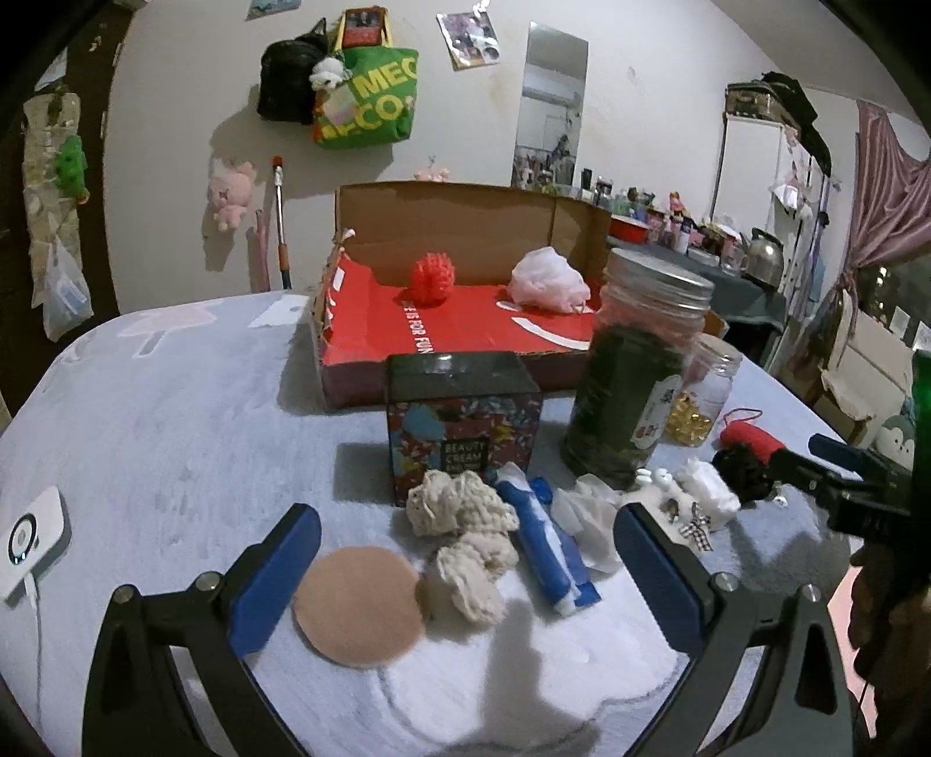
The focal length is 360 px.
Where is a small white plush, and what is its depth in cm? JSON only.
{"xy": [685, 502], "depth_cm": 16.9}
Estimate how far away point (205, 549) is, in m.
0.128
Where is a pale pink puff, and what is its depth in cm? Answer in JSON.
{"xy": [550, 281], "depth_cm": 38.0}
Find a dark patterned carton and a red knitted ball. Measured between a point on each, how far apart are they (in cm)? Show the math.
Dark patterned carton: at (463, 420), depth ~ 14.9 cm
Red knitted ball: at (434, 278), depth ~ 36.1 cm
Difference across the image ~ 14.2 cm
Depth difference = 36.1 - 14.9 = 21.2 cm
Distance = sqrt(difference across the image**2 + depth difference**2) = sqrt(14.2**2 + 21.2**2) = 25.5 cm
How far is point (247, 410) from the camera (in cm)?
21.5
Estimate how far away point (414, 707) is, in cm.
9.3
